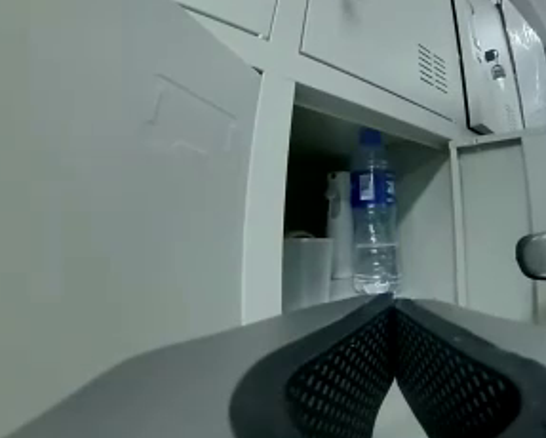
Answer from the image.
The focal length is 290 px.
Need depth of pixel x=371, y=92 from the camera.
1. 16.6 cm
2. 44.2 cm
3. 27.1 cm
3.
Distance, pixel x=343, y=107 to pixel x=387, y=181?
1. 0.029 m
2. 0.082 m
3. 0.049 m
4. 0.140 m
4.
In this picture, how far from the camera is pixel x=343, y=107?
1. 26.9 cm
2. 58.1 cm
1.
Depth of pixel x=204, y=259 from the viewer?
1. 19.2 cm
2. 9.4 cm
1.
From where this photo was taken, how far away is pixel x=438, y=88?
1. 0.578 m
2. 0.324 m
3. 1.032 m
2.
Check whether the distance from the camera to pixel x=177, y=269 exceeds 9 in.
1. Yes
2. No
2.
